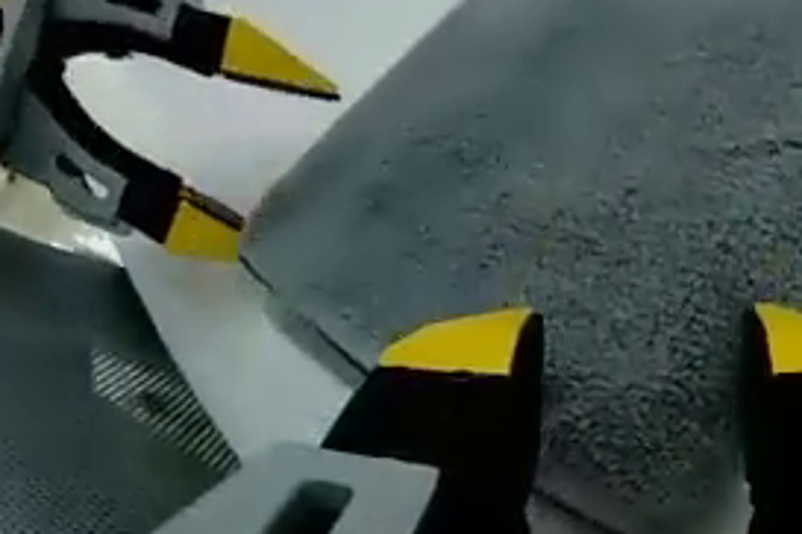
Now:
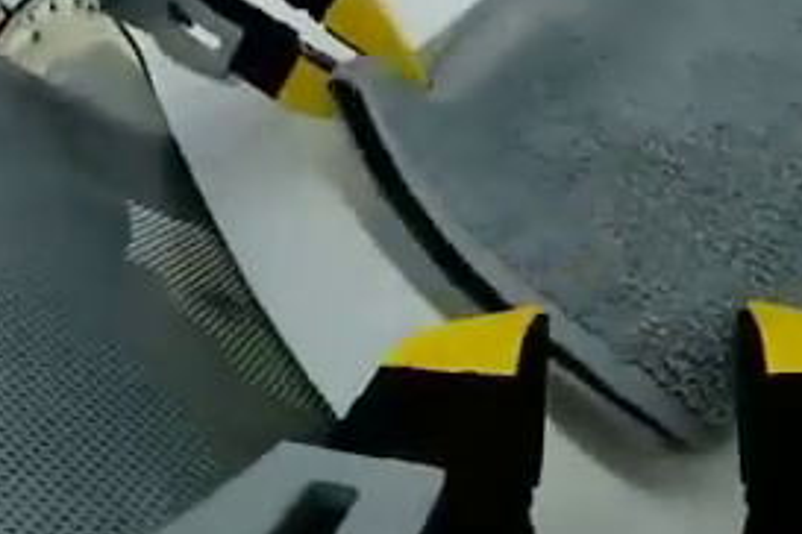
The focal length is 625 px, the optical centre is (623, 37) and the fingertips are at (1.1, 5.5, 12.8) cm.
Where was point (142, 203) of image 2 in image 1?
[98, 342]
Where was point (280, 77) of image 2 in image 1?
[165, 225]
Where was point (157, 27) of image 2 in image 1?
[50, 178]
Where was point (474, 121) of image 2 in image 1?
[382, 223]
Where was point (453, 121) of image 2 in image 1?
[361, 226]
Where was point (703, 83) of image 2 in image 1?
[611, 145]
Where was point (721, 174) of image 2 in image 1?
[634, 243]
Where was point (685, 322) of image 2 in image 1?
[608, 409]
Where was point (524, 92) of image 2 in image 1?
[429, 183]
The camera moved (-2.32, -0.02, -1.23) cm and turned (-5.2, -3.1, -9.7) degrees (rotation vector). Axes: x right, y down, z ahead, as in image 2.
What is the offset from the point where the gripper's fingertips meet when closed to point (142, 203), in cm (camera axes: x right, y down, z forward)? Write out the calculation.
Same point in image 1: (98, 342)
Lens distortion: too large to triangulate
Depth: about 20.2 cm
Right of the camera: about -20.7 cm
Down from the camera: about 7.2 cm
From the fingertips = (right, down, depth) - fingertips = (-20.7, 7.2, 20.2) - (1.1, 5.5, 12.8) = (-21.8, 1.7, 7.4) cm
Would the fingertips close on that exact spot? no
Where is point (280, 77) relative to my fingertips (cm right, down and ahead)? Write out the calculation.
Same point in image 1: (165, 225)
Lens distortion: too large to triangulate
Depth: about 20.0 cm
Right of the camera: about -12.4 cm
Down from the camera: about 1.4 cm
From the fingertips = (right, down, depth) - fingertips = (-12.4, 1.4, 20.0) - (1.1, 5.5, 12.8) = (-13.5, -4.1, 7.2) cm
Would the fingertips close on that exact spot? no
